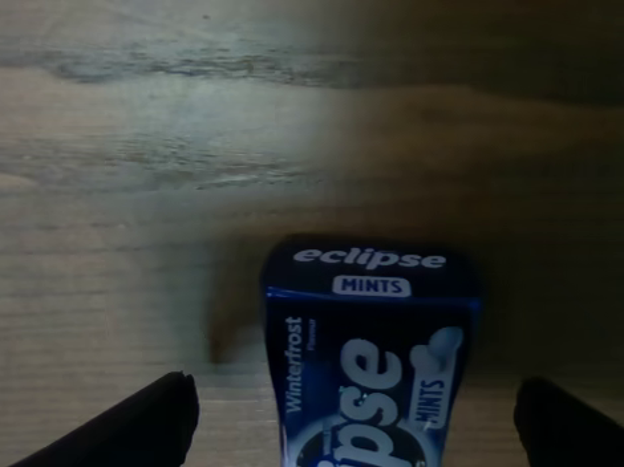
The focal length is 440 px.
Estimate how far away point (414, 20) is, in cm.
8.1
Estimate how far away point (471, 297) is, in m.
0.08
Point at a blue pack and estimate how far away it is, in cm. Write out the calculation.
Position in the image: (371, 300)
Opposite edges: (268, 356), (466, 356)
Apparent size = 466 − 268 = 198 px
Physical size ≈ 3.8 cm
Depth = focal length × physical size ÷ apparent size = 440 × 3.8 ÷ 198 = 8.4 cm
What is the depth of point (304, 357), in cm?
8.4
